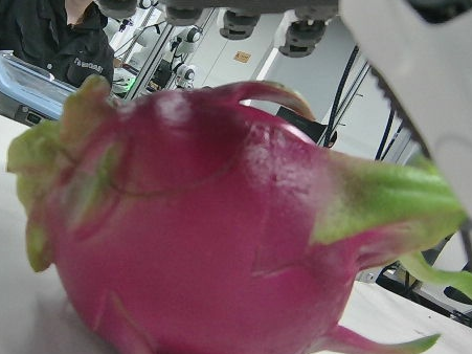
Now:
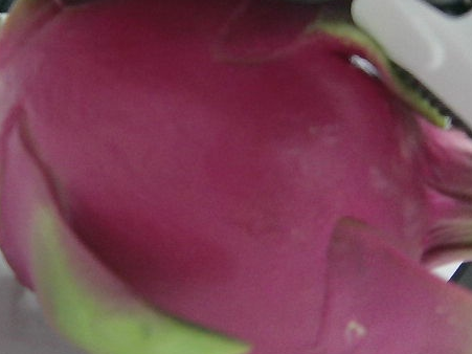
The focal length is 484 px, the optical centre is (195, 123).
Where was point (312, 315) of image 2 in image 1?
out of view
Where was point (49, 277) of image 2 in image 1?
out of view
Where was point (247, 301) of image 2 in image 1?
out of view
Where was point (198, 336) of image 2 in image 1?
out of view
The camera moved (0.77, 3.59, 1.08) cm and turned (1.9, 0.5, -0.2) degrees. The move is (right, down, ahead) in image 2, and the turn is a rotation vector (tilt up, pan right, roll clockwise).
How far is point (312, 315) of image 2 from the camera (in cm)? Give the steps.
In image 1: out of view, so can't triangulate
Depth by eye: about 7.7 cm
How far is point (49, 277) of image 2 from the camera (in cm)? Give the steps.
In image 1: out of view, so can't triangulate
Depth by eye: about 7.9 cm
